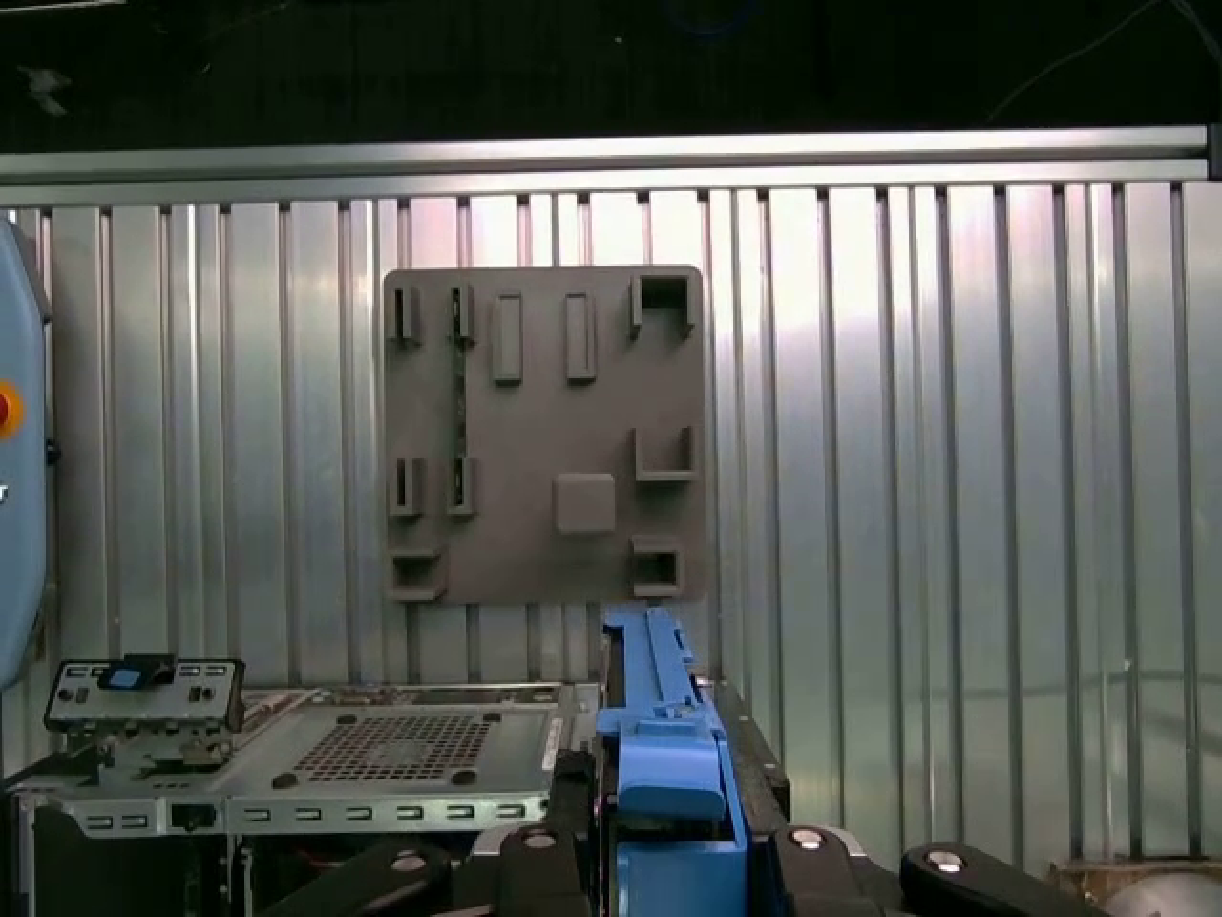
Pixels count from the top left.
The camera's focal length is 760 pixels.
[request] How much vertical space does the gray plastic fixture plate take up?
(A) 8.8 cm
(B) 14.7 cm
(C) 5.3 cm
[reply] B
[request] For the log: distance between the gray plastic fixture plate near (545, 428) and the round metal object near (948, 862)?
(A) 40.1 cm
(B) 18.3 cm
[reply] A
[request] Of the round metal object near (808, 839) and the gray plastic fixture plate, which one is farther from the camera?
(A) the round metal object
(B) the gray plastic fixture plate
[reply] B
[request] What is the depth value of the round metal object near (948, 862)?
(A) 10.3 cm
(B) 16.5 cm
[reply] A
